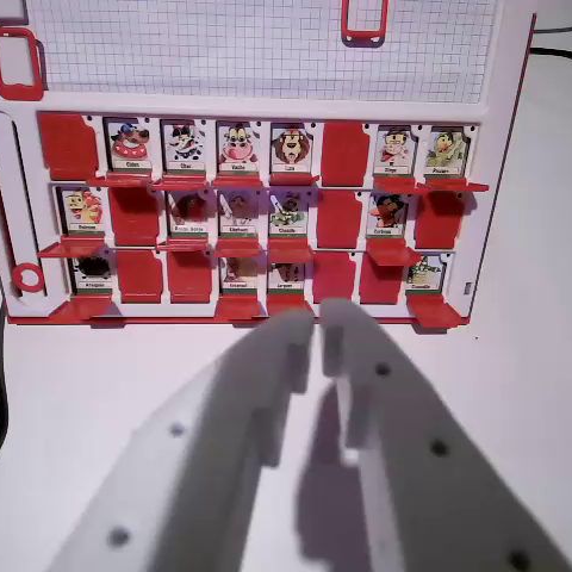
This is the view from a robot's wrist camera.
What's the distance to the eighth card seen at (446, 149) from the camera position, in mm?
Around 250 millimetres.
Test: the seventh card seen at (397, 149) width greater than 50 millimetres? (Y/N)
N.
Judging from the image, how far is the grid panel seen at (247, 48) from the eighth card seen at (446, 149), in mm?
Around 130 millimetres.
